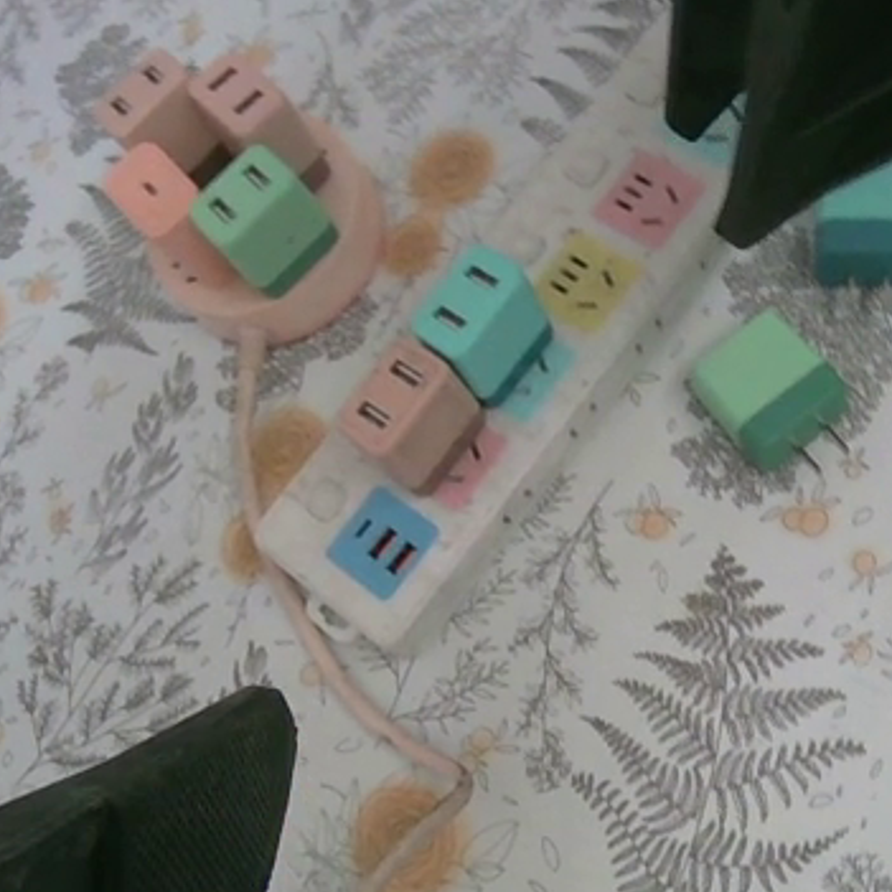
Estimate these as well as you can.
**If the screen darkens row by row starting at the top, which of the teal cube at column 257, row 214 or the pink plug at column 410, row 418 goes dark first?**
The teal cube

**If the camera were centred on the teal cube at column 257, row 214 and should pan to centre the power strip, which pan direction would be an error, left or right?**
Left

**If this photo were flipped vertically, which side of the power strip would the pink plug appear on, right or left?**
Left

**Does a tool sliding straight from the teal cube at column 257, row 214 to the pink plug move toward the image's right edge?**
Yes

